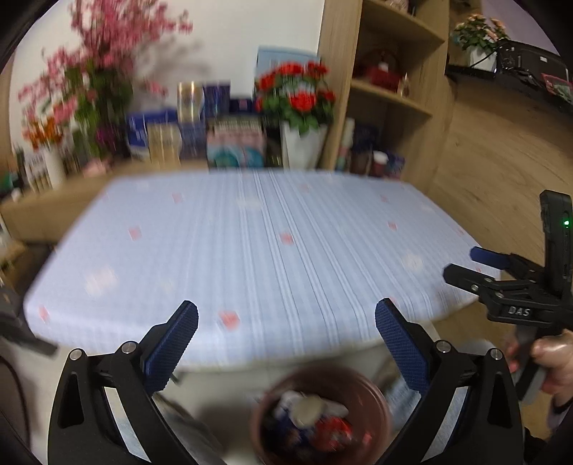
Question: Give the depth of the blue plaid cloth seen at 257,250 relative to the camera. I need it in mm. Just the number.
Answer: 397

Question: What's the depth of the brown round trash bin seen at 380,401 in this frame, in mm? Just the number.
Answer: 313

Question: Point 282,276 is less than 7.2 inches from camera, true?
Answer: no

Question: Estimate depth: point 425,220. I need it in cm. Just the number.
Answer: 59

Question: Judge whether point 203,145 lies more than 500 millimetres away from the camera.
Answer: yes

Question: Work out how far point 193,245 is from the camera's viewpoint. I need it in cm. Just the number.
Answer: 39

